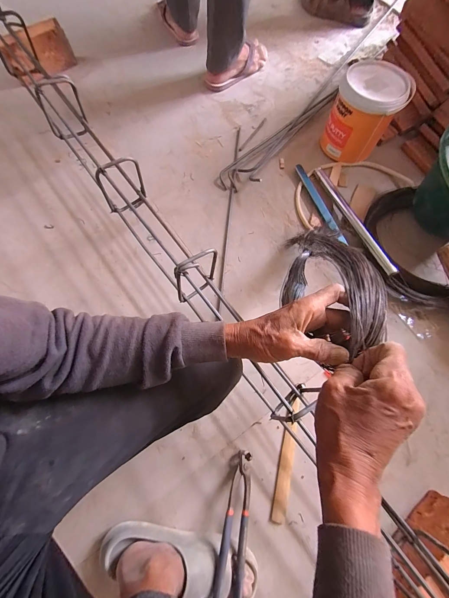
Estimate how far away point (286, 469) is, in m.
0.532
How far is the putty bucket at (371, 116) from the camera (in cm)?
68.1
